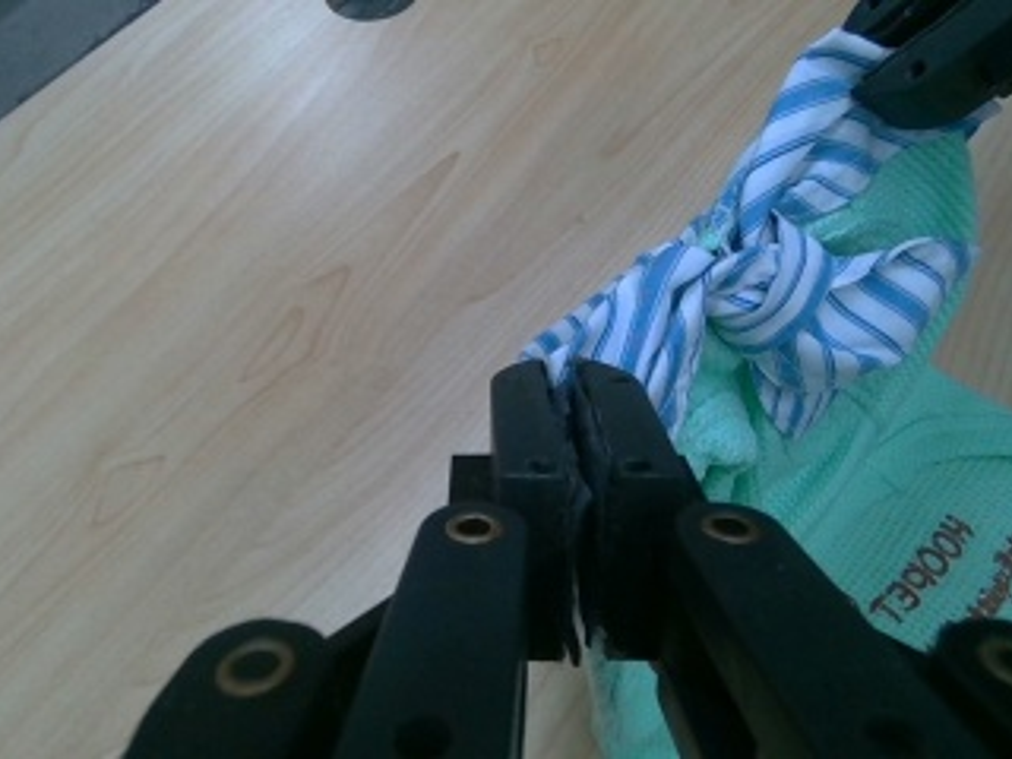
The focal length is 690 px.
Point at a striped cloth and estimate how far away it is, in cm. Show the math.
Position in the image: (820, 314)
Edges: (722, 199), (895, 362)
Size in pixels = √((895 − 722)² + (362 − 199)²) = 238 px
True size ≈ 4.1 cm
Distance from the camera = focal length × true size / size in pixels = 690 × 4.1 / 238 = 11.9 cm
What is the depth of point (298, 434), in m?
0.246
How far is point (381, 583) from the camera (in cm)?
22.3
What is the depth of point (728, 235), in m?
0.119
